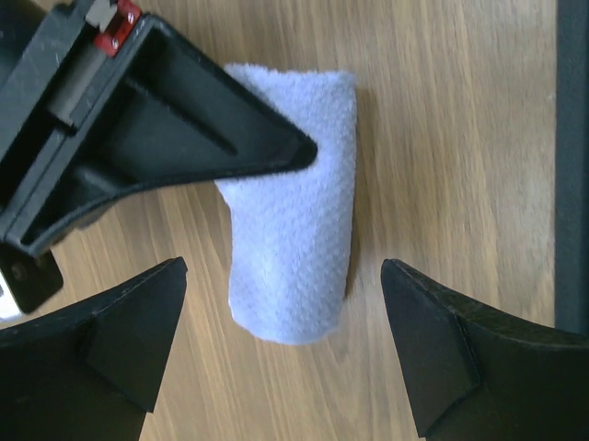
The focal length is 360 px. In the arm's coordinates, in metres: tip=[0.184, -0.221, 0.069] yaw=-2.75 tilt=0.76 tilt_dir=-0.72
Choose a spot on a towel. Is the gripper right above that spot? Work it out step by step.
Towel: pixel (291, 218)
Spot straight below the gripper: (303, 249)
Error right in the picture ≈ -0.006 m
Error up in the picture ≈ 0.015 m
Picture right, in the arm's axes = (cos(yaw), sin(yaw)) = (cos(-2.75), sin(-2.75)) = (-0.924, -0.382)
Picture up, in the arm's axes = (-sin(yaw), cos(yaw)) = (0.382, -0.924)
Move = error right × picture right + error up × picture up = -0.006 × (-0.924, -0.382) + 0.015 × (0.382, -0.924) = (0.011, -0.012) m
Target = tip + move = (0.184, -0.221) + (0.011, -0.012) = (0.195, -0.233) m
Distance to move = √(0.011² + (-0.012)²) = 0.016 m
Lined up (within 0.02 m)? 0.016 < 0.02, so yes
